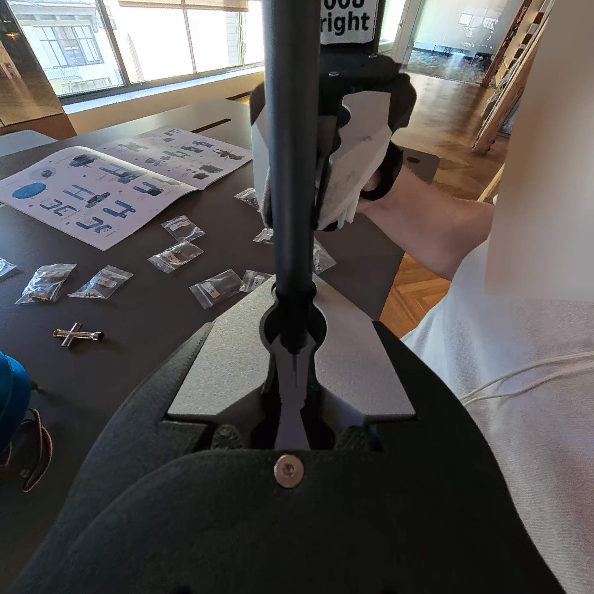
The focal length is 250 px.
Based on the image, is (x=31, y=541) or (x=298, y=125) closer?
(x=298, y=125)

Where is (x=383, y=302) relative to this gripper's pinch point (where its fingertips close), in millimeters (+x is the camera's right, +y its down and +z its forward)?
(115, 21, 178)

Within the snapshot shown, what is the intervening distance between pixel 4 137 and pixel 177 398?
2232mm

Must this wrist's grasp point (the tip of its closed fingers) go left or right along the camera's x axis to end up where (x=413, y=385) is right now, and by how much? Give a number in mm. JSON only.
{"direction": "right", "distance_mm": 34}

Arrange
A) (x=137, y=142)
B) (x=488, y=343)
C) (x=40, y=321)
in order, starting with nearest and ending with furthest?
(x=488, y=343) → (x=40, y=321) → (x=137, y=142)

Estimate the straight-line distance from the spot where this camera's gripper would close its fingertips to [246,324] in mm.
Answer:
66

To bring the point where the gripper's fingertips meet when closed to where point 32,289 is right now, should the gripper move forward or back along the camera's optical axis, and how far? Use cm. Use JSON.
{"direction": "forward", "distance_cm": 13.9}

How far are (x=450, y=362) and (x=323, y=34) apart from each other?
10.18 inches

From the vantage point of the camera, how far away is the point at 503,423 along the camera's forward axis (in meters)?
0.16

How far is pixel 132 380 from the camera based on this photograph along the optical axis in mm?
239

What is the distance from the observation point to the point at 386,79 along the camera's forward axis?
143mm

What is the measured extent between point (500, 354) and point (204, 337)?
202 millimetres

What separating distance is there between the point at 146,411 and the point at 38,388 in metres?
0.26

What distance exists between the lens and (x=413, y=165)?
2.045 ft

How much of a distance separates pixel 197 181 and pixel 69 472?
458 millimetres

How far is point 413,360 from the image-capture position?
79 mm

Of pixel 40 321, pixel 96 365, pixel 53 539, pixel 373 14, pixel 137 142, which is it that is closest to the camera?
pixel 53 539

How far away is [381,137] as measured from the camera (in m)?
0.11

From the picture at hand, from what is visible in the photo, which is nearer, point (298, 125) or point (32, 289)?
point (298, 125)

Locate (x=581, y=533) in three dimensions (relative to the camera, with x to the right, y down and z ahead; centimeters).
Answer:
(12.8, 10.7, 11.3)

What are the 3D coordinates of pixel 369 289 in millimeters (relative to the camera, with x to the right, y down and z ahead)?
(100, -10, 343)

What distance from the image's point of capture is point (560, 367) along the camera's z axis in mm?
150

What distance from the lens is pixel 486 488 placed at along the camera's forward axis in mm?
51

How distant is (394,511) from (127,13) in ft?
15.67

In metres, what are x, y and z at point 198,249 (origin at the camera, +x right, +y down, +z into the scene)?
(-0.143, -0.069, 0.362)

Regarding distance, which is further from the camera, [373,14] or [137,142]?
[137,142]

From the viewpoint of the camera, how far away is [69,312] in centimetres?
27.9
